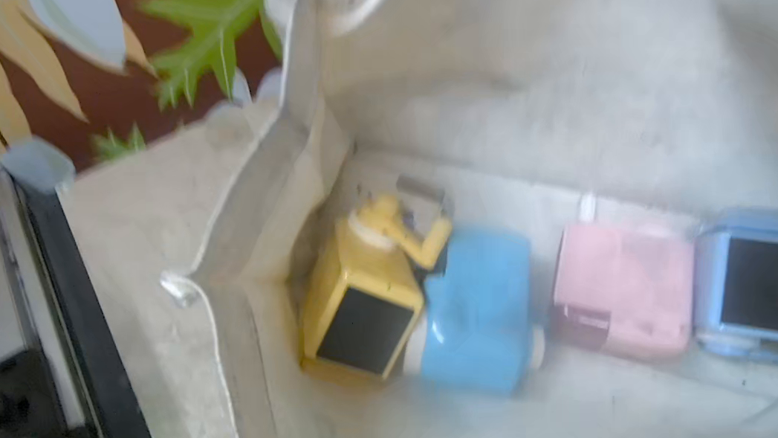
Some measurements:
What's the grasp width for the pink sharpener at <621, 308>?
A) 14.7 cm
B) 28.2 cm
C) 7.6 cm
C)
